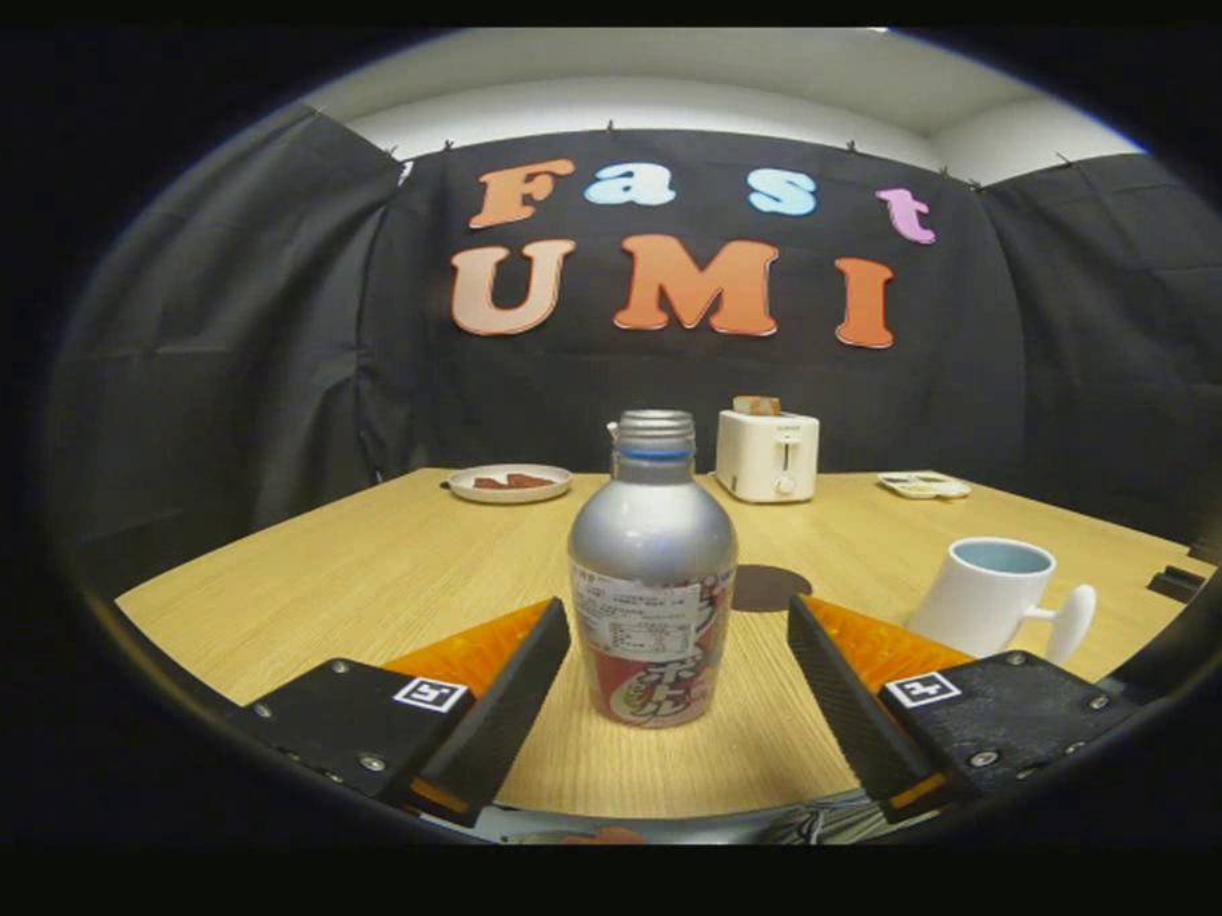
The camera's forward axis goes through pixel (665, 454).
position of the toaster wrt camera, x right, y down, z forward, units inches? (5.8, 0.0, 23.7)
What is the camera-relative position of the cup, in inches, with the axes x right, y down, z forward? (6.4, 3.2, 6.2)
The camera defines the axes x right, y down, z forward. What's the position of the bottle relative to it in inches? (-0.1, 1.9, 5.8)
